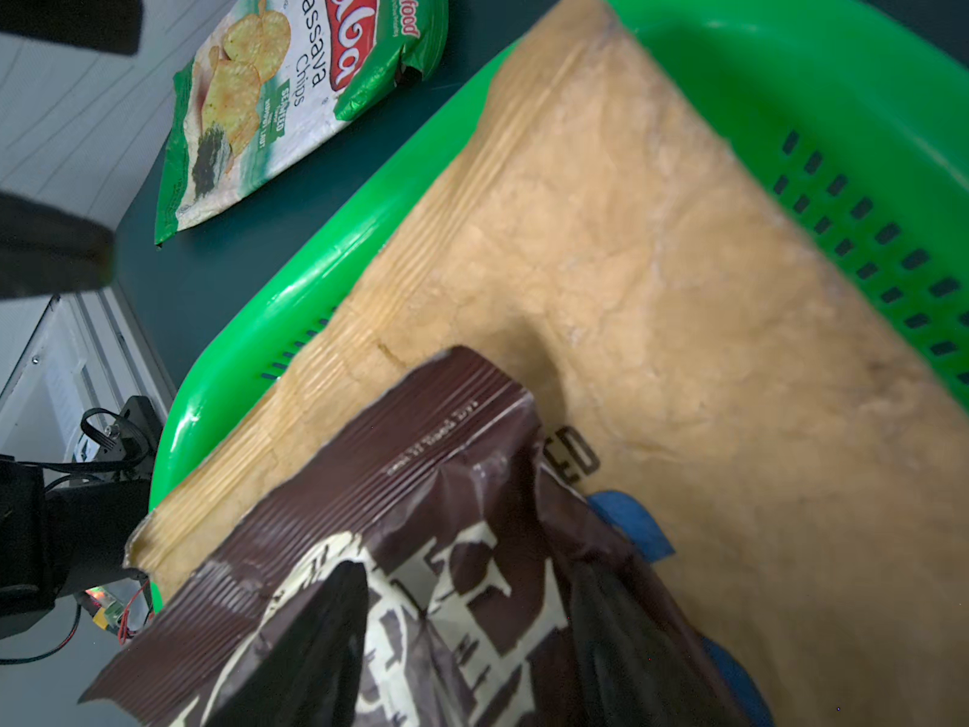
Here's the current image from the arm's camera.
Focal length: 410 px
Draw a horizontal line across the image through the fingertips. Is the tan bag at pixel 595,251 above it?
Yes
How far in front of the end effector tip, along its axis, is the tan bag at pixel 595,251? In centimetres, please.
~2.8 cm
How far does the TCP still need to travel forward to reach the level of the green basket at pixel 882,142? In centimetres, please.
~3.8 cm
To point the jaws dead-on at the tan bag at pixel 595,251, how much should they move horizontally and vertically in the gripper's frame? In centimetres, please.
2.9 cm right / 6.7 cm up
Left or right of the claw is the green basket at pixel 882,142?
Right
